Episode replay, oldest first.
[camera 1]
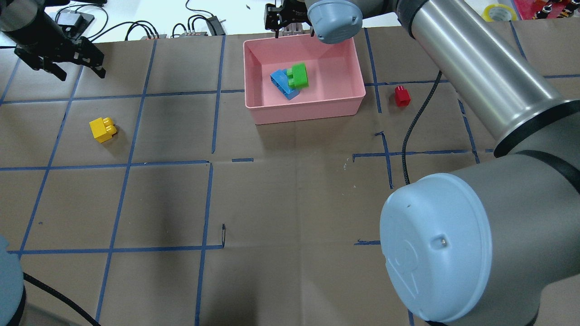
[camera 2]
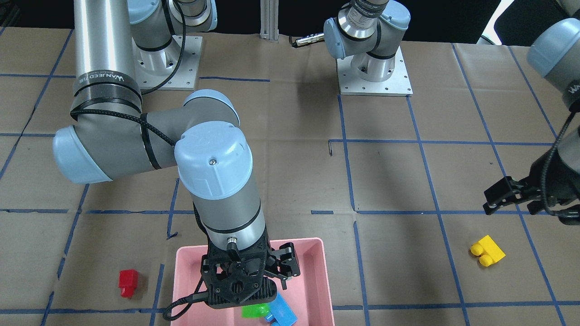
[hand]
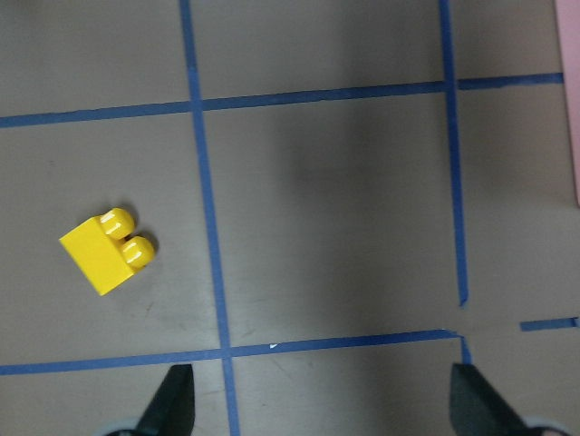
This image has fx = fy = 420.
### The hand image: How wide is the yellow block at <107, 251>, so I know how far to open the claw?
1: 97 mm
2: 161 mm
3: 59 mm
3

